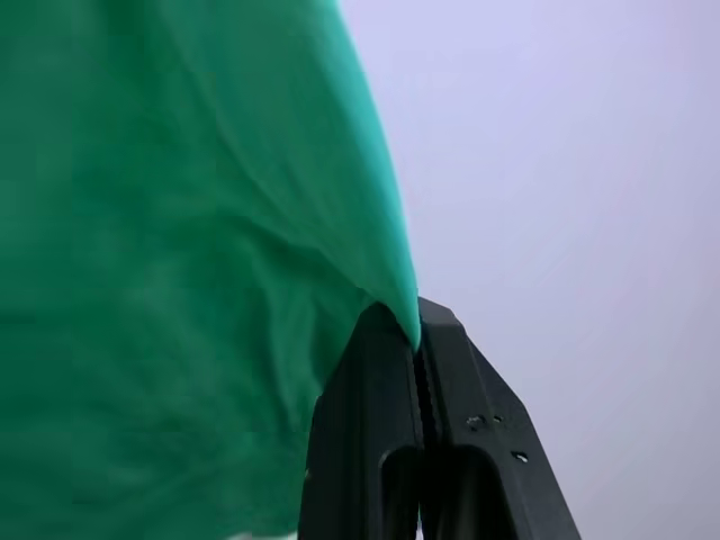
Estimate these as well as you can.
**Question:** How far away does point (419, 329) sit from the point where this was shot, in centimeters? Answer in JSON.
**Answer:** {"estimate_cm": 7.5}

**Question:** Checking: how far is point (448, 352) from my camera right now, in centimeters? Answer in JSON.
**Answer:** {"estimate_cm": 7.0}

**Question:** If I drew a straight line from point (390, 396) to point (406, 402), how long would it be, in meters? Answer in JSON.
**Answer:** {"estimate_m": 0.003}

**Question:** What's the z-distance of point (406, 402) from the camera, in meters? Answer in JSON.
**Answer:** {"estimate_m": 0.065}

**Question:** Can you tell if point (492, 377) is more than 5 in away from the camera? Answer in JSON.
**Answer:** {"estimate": false}

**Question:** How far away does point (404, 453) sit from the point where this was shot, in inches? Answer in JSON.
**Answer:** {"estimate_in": 2.4}

